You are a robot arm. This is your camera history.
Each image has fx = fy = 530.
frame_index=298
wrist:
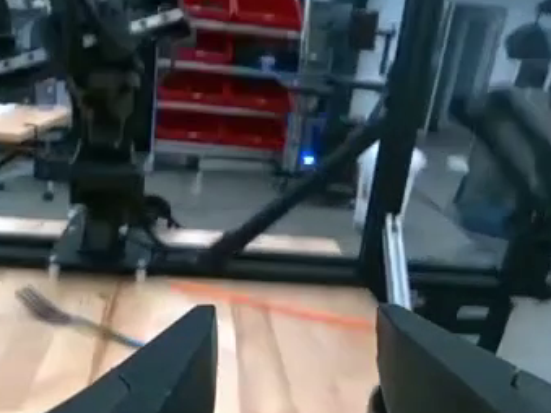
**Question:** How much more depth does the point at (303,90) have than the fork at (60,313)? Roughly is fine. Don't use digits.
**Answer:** Fourteen feet.

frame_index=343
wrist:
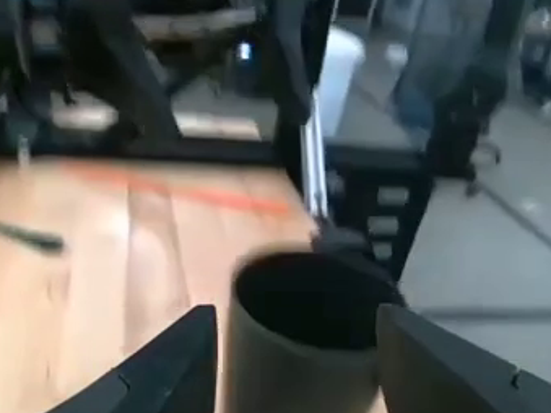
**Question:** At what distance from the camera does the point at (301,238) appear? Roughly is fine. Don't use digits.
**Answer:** Two feet.

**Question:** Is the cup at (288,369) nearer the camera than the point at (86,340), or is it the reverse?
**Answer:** The cup at (288,369).

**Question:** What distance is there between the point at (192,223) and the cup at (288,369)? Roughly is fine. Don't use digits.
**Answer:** One foot.

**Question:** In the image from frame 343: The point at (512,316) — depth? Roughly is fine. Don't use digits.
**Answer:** Six feet.

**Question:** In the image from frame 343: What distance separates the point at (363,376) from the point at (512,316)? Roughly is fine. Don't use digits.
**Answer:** Six feet.

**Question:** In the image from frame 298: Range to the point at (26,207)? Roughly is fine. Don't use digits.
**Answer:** Ten feet.

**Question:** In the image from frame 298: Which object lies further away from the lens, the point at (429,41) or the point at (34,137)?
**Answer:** The point at (34,137).

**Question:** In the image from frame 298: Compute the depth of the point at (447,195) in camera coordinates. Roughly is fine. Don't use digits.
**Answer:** Fourteen feet.

